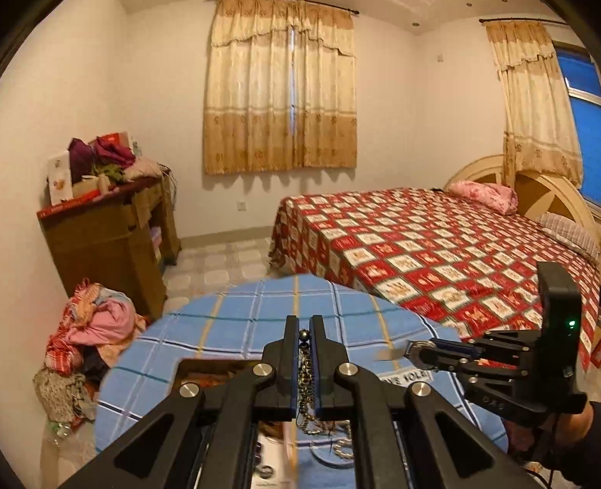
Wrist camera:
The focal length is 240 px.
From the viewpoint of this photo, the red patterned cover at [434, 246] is 73.0 centimetres away.
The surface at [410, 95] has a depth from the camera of 218.8 centimetres.
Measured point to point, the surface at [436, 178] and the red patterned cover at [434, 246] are 205.9 centimetres apart.
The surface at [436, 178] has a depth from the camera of 230.7 centimetres.
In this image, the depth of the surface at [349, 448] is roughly 19.4 centimetres.
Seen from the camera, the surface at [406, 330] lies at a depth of 36.3 centimetres.
